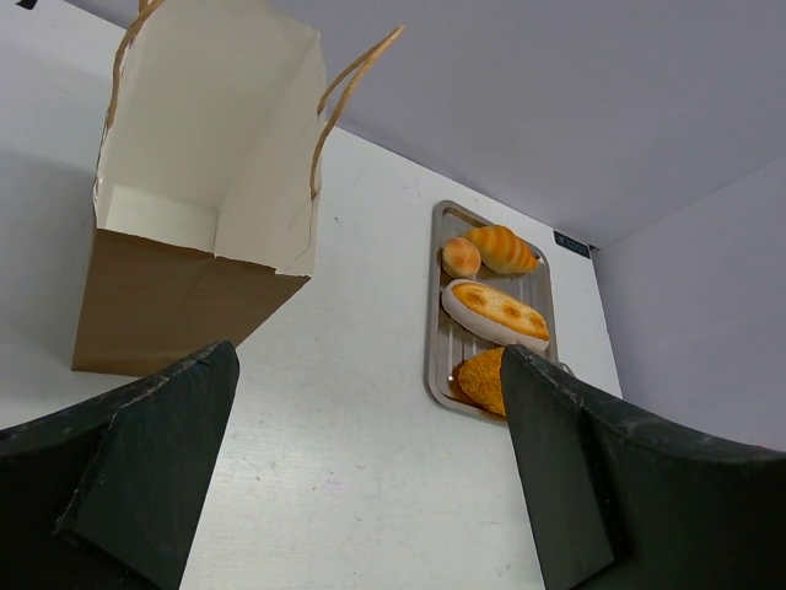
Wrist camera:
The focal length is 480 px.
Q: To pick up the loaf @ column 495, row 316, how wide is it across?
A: approx. 7.8 cm
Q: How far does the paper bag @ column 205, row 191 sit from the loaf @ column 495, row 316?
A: approx. 41.7 cm
